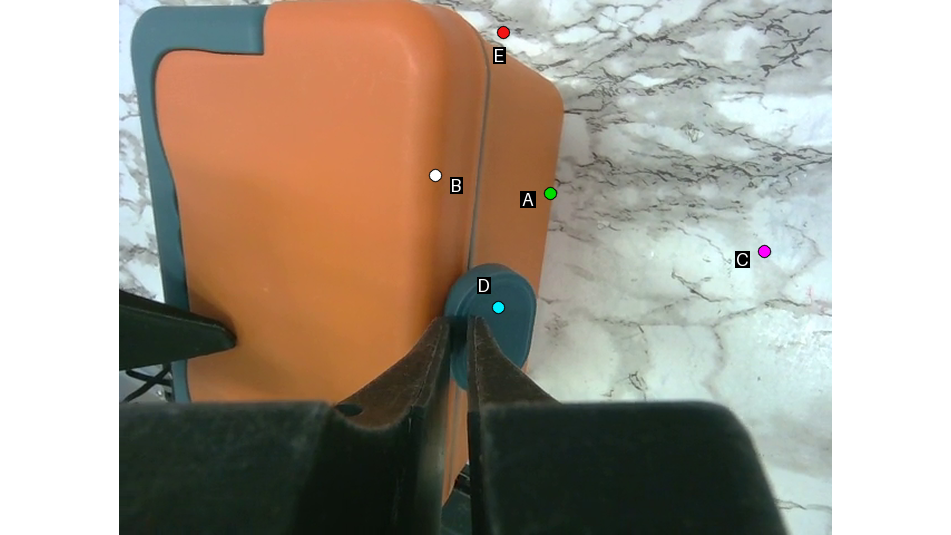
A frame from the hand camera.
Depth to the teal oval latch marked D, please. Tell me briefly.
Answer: About 15.9 cm.
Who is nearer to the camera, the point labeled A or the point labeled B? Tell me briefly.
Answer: The point labeled B is the nearer one.
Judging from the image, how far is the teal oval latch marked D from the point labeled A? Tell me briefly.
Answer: ~11.0 cm
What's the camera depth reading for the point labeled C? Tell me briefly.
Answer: Its depth is about 23.2 cm.
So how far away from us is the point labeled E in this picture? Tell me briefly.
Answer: That's 26.4 cm.
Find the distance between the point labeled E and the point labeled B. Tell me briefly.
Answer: Best guess: 17.6 cm.
